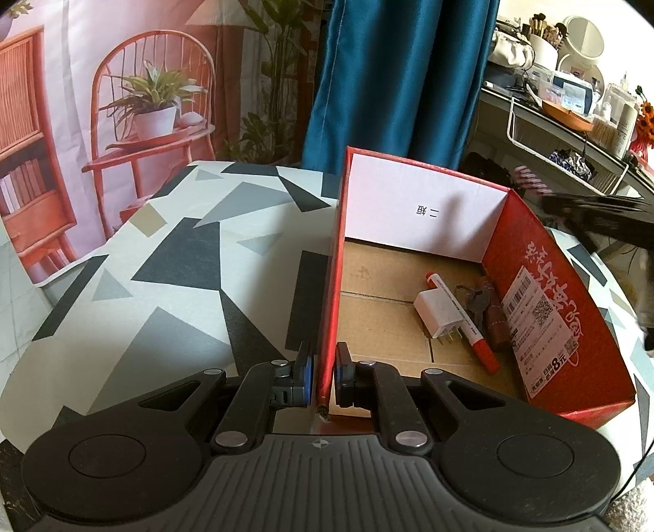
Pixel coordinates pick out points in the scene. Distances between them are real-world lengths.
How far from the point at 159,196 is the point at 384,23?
0.486m

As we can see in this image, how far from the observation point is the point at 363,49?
1.398ft

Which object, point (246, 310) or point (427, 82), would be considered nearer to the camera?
point (246, 310)

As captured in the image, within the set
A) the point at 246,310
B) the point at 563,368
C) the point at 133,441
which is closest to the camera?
the point at 133,441

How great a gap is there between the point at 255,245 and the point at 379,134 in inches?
13.15

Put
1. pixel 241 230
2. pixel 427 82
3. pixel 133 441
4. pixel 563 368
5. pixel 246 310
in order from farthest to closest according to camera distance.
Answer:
pixel 427 82 → pixel 241 230 → pixel 246 310 → pixel 563 368 → pixel 133 441

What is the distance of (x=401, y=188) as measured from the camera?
1.095 ft

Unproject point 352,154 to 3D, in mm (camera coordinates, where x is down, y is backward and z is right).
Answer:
(-132, -313, 28)

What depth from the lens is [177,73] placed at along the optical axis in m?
0.673

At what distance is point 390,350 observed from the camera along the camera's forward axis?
0.865 ft

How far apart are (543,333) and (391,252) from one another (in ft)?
0.687

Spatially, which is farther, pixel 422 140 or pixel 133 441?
pixel 422 140

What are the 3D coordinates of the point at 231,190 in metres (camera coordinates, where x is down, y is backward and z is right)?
(-0.136, -0.458, -0.153)

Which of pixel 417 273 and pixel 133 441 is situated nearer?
pixel 133 441

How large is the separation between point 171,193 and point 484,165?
0.980 metres

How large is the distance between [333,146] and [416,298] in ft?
1.215

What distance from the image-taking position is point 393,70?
0.445 metres

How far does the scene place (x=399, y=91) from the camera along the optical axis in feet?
1.516

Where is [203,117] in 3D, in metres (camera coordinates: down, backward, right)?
(-0.529, -0.857, -0.412)

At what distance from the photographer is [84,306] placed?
0.236 metres

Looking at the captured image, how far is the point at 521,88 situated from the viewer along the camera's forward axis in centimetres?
60.9

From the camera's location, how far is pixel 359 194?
13.52 inches

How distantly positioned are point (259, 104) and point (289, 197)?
78.0 centimetres
